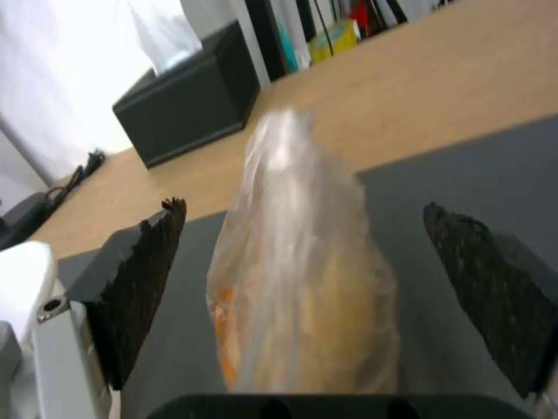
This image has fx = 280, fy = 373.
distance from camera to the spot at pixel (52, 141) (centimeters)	78
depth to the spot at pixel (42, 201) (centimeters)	61
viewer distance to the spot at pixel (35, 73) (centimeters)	69
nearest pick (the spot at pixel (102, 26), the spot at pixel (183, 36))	spot at pixel (183, 36)
